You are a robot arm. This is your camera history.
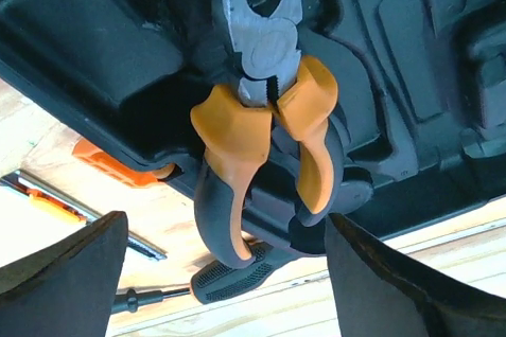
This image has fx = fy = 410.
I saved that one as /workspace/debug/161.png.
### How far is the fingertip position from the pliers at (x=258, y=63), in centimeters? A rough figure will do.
7 cm

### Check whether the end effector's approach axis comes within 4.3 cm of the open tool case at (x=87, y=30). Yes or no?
no

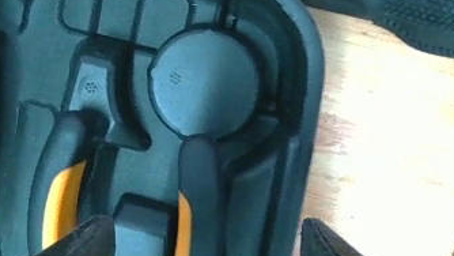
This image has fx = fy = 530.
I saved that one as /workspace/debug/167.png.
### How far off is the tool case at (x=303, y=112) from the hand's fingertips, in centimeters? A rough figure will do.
4 cm

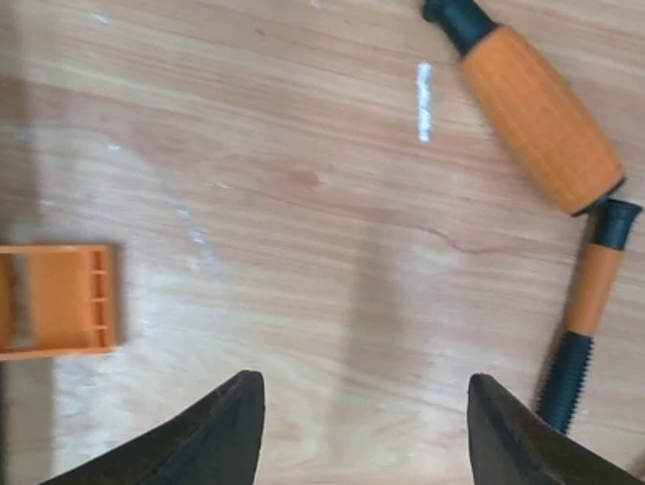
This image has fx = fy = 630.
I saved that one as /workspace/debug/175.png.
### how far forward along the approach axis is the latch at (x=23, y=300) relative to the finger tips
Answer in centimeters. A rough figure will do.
5 cm

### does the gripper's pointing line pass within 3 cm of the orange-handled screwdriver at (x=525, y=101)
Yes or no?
no

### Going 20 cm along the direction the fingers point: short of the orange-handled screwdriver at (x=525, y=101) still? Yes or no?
no

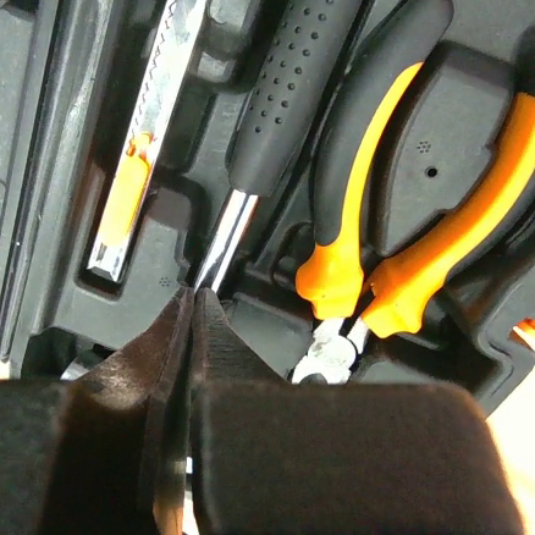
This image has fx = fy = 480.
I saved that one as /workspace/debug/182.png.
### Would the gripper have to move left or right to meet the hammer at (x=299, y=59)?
right

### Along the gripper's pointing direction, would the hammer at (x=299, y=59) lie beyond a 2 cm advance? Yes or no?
yes

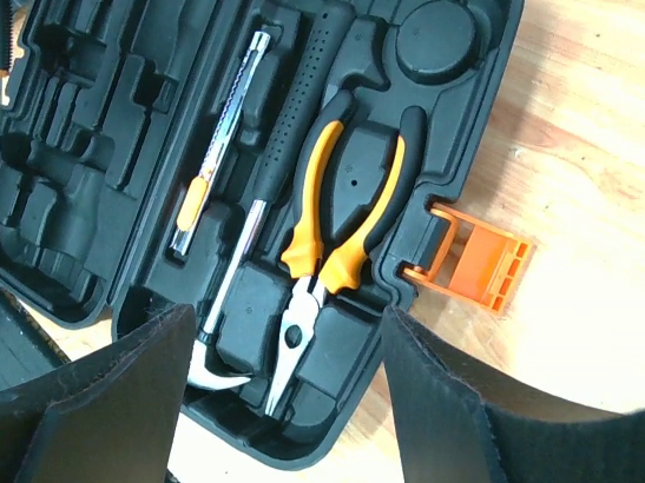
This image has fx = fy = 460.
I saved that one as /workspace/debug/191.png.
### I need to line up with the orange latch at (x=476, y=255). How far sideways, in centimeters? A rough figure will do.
8 cm right

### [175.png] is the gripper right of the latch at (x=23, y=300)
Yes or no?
yes

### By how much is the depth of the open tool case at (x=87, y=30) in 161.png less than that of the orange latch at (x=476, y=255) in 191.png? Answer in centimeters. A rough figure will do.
11 cm

